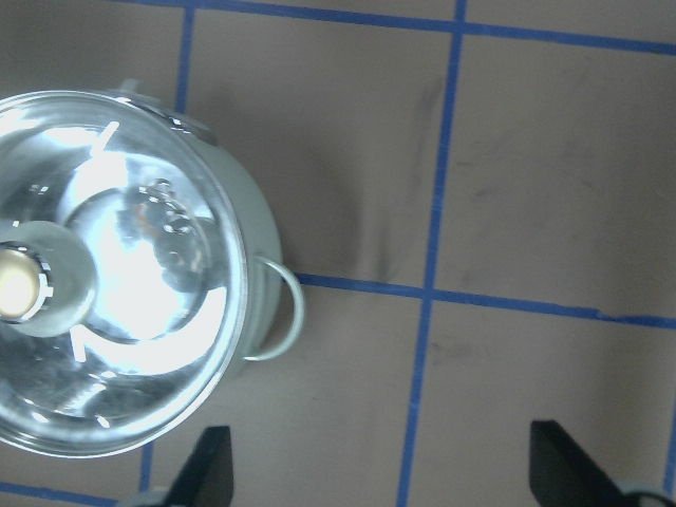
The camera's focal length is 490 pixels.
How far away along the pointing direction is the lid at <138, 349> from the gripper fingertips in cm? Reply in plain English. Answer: Moving straight along its axis, the tool tip reaches the level of the lid at <138, 349> after 22.3 cm.
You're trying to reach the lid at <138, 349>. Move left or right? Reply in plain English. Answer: Compared with the jaws, the lid at <138, 349> is off to the left.
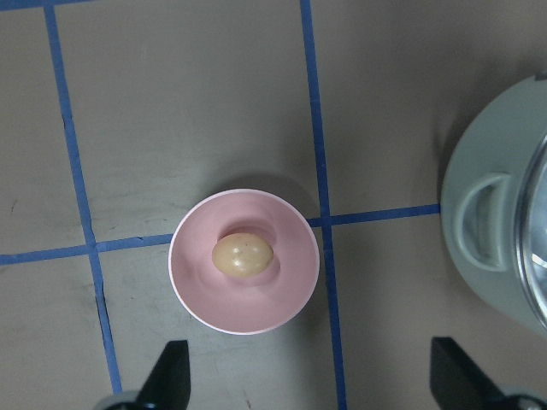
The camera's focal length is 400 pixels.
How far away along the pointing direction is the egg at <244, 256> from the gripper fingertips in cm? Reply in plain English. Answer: Moving straight along its axis, the tool tip reaches the level of the egg at <244, 256> after 20.0 cm.
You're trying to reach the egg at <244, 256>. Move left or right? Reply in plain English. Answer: Compared with the jaws, the egg at <244, 256> is off to the left.
